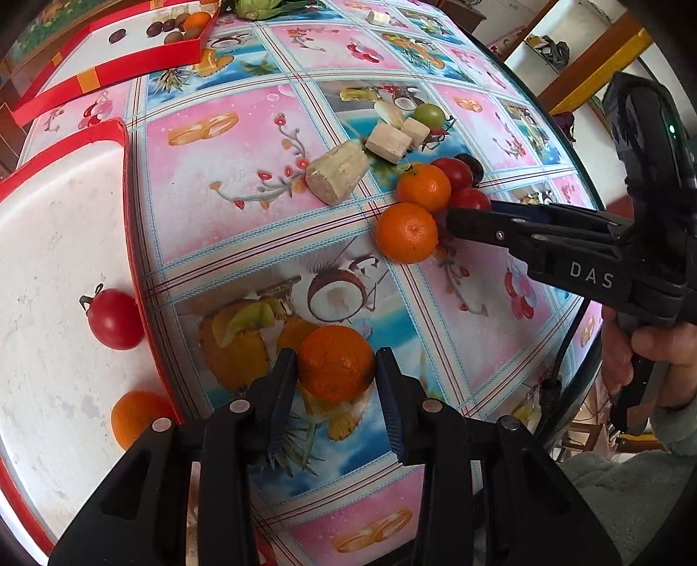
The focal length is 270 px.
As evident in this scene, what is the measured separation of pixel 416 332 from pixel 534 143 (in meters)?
0.358

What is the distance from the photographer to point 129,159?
0.443 ft

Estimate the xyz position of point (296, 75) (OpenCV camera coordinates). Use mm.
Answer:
(-34, -188, 184)

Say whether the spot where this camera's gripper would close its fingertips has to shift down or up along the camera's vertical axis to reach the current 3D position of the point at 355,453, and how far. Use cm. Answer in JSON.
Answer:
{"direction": "down", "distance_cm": 5.9}

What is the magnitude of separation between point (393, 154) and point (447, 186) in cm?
4.4

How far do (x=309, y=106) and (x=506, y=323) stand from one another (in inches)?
8.98

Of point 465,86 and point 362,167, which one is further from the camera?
point 465,86

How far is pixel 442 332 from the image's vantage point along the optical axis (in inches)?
6.23

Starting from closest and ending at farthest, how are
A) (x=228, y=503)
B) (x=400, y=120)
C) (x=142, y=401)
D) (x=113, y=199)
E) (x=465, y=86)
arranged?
1. (x=228, y=503)
2. (x=142, y=401)
3. (x=113, y=199)
4. (x=400, y=120)
5. (x=465, y=86)

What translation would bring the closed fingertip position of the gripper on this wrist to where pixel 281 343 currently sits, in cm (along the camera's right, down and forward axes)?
(-2.8, -0.4, 0.5)

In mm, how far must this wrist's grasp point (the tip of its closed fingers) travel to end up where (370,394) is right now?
34

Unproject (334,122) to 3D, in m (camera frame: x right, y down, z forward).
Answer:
(0.000, -0.125, 0.179)

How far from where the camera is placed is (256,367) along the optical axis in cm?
13.0

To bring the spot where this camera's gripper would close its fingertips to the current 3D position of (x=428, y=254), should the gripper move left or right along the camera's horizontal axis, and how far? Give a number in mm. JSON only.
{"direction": "right", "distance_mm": 53}

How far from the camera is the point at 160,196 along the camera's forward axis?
136 millimetres

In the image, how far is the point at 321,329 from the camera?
4.58 inches

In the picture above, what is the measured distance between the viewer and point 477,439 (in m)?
0.061

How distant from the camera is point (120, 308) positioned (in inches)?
3.71

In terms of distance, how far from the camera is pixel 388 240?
0.469 feet

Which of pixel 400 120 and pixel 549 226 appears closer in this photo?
pixel 549 226

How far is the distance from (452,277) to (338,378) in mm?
111

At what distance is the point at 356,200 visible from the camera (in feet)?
0.544

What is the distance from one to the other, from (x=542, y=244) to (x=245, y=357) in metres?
0.146

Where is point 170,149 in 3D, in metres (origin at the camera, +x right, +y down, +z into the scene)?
(-0.115, -0.095, 0.143)

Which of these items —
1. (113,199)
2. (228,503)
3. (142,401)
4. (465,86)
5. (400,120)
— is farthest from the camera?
(465,86)

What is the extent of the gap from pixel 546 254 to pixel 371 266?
0.323 ft

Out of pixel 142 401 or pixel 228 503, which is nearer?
pixel 228 503
